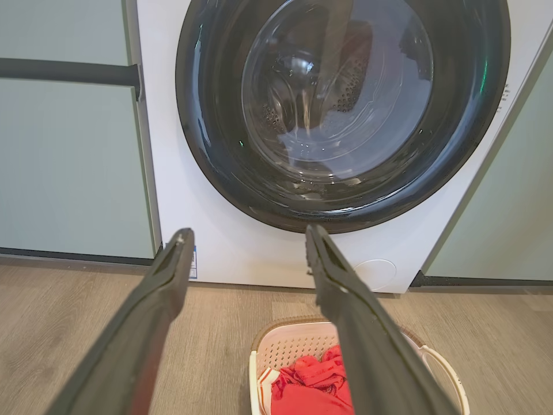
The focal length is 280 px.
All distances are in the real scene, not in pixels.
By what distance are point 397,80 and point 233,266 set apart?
485 millimetres

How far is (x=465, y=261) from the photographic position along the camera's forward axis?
703 mm

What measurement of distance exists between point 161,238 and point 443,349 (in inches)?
26.80

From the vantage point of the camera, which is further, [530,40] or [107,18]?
[530,40]

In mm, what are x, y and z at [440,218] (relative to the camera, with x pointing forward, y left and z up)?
(598, -335, -21)

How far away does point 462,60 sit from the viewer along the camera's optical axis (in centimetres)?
40.2

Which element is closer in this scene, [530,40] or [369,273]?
[530,40]

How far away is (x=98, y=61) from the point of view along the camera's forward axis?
0.389 metres

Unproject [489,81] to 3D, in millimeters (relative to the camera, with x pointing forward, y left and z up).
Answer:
(411, -308, 182)

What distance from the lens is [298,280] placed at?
68.8 cm

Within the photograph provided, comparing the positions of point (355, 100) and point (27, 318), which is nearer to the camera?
point (355, 100)

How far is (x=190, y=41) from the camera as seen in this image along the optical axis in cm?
35.2

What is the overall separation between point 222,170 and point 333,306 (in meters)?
0.417

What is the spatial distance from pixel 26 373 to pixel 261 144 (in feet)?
1.992

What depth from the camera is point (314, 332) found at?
0.506 m

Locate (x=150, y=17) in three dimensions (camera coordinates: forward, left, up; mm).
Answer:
(355, 169, 255)

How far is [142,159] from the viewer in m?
0.488

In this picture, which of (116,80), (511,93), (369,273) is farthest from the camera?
(369,273)

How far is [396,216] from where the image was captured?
53.1cm

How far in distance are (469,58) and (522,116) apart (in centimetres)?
19.3

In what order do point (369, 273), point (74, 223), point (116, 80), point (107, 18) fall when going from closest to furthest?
point (107, 18), point (116, 80), point (74, 223), point (369, 273)

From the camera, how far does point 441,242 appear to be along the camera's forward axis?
659 mm

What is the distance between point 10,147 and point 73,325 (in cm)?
38.2
